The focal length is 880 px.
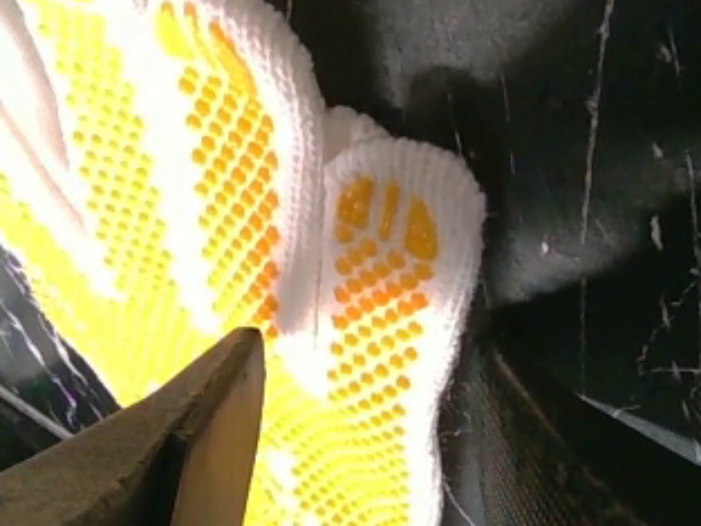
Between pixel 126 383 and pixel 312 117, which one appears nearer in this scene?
pixel 312 117

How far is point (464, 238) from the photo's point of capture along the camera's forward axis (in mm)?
121

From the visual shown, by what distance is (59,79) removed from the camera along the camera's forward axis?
161 millimetres

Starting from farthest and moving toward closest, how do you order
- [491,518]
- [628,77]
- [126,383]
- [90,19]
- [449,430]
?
[126,383], [449,430], [90,19], [491,518], [628,77]

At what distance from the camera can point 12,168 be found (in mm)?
183

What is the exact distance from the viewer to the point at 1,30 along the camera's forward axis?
175 millimetres

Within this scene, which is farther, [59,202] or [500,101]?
[59,202]

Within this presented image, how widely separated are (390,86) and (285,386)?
7.5cm

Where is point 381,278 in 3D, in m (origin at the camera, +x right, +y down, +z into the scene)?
(0.005, 0.002, 0.133)

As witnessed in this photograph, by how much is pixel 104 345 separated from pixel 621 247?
0.157 metres

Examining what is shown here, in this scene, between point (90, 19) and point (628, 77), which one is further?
point (90, 19)

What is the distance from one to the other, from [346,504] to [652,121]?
0.421 ft

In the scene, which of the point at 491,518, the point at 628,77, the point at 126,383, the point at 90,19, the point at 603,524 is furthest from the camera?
the point at 126,383

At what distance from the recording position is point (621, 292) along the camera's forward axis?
0.121 meters

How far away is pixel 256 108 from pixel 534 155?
0.133 ft

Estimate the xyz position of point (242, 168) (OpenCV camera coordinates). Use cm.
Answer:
(-1.7, -1.5, 13.9)

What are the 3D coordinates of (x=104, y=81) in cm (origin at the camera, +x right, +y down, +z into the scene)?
(-4.3, -3.1, 15.2)

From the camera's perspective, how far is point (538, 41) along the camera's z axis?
104mm

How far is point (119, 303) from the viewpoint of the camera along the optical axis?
20.9 centimetres

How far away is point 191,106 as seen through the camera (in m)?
0.138

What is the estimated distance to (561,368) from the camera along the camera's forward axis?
5.55 inches

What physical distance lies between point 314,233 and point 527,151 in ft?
0.121

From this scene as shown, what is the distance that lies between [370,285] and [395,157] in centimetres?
2.5
